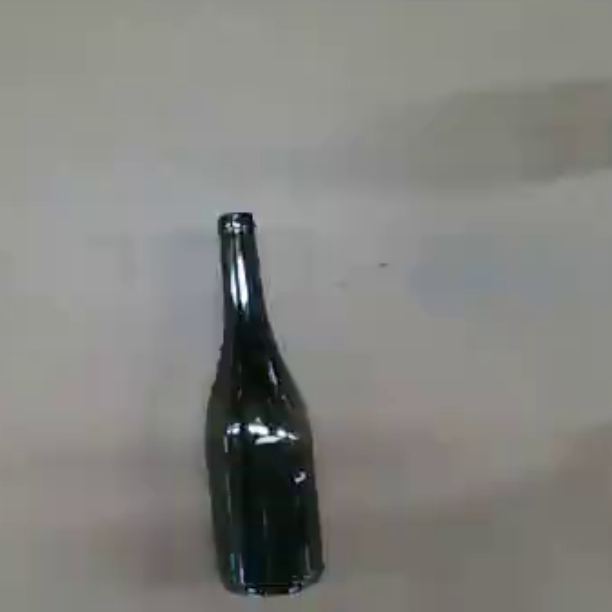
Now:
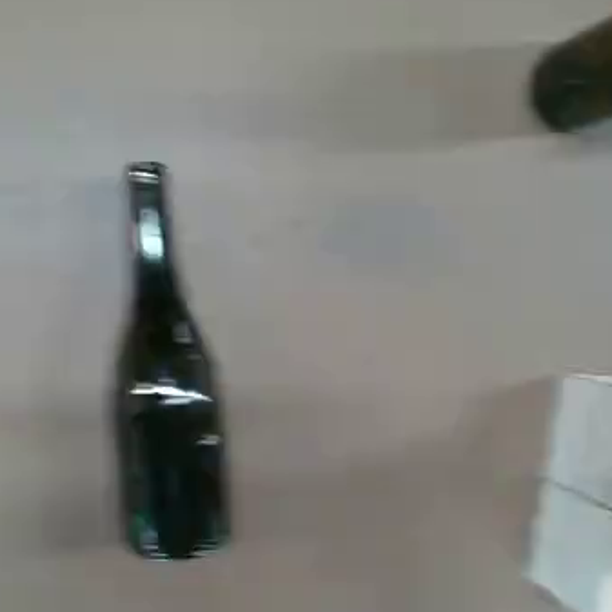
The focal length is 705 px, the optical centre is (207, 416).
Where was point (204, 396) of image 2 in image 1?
[290, 435]
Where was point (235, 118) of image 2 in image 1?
[321, 166]
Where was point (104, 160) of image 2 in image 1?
[204, 213]
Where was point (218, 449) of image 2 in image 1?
[306, 486]
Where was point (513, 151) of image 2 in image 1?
[609, 182]
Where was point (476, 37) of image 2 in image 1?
[566, 71]
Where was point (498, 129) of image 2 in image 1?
[593, 161]
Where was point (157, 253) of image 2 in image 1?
[243, 299]
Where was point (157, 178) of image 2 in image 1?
[242, 228]
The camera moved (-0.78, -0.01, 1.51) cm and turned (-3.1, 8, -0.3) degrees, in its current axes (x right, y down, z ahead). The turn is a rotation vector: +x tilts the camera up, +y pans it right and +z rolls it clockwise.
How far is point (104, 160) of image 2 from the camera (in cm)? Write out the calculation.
In image 1: (204, 213)
Lens distortion: small
Corrected for the turn = (204, 213) rotated by (3.1, -8, 0.3) degrees = (105, 168)
Disparity in y = 168 - 160 = 8 px, too small to triangulate
Estimated depth ≈ 54.6 cm
